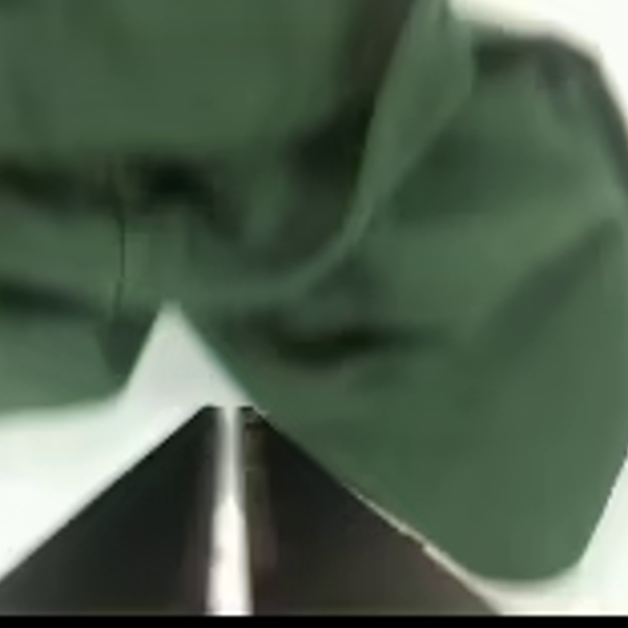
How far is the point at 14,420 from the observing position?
29.4cm

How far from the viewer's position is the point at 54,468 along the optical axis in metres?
0.305

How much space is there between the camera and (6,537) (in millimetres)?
303

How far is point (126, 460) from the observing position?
0.307 m

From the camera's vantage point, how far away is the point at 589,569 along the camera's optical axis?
348 millimetres

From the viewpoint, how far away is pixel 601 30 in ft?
1.063

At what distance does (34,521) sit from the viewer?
0.305 metres

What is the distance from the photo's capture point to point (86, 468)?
0.307 meters

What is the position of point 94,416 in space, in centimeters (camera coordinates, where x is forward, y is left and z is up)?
(30.4, 7.0, -3.3)

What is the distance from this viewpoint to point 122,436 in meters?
0.308
